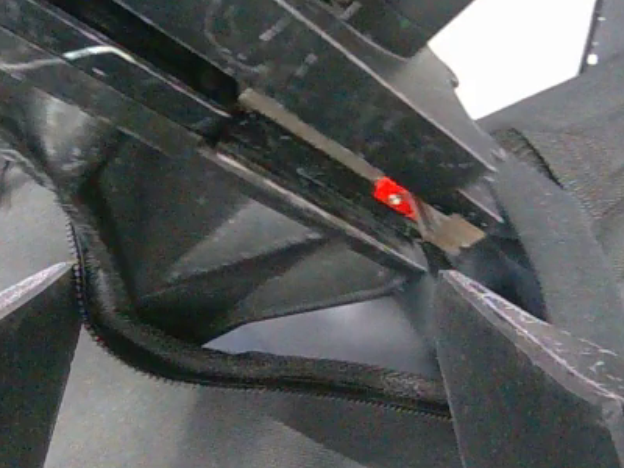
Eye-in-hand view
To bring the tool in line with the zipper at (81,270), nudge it left.
